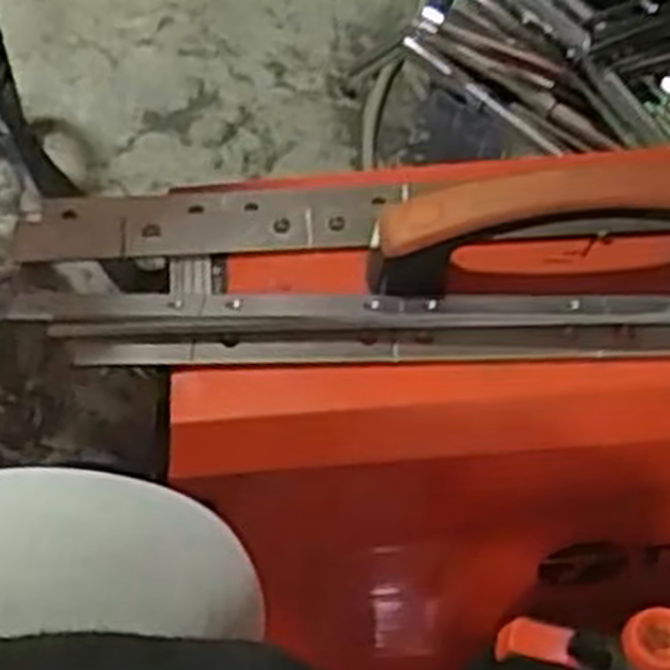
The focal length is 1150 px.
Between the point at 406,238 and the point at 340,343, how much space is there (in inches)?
2.41

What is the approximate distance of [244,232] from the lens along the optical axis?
63.0 centimetres

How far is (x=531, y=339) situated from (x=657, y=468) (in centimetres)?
9.5

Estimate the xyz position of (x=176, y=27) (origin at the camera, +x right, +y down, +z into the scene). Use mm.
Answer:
(-190, -366, 1403)

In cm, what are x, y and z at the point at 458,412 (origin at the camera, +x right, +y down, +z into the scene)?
(6.0, 3.8, 56.0)

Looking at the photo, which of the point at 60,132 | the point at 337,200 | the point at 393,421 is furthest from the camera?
the point at 60,132

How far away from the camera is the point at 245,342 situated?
576 millimetres

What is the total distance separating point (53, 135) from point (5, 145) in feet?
0.177

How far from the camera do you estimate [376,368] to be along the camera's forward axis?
571 mm

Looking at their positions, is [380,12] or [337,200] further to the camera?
[380,12]

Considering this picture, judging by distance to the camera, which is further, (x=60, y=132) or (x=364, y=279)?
(x=60, y=132)

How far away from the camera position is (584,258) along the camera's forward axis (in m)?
0.620

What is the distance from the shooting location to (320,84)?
132.7 cm

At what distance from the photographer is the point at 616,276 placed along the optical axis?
609 mm

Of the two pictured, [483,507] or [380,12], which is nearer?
[483,507]

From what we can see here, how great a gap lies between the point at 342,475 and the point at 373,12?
3.255ft

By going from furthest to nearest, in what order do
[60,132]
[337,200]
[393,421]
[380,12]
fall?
[380,12]
[60,132]
[337,200]
[393,421]

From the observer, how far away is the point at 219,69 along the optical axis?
1356 mm

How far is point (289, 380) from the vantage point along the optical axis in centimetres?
57.2

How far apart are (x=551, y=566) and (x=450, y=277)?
0.602ft

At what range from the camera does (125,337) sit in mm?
578

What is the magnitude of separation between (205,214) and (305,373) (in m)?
0.118

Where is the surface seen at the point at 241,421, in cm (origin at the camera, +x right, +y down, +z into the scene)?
(-4.6, 4.2, 55.7)
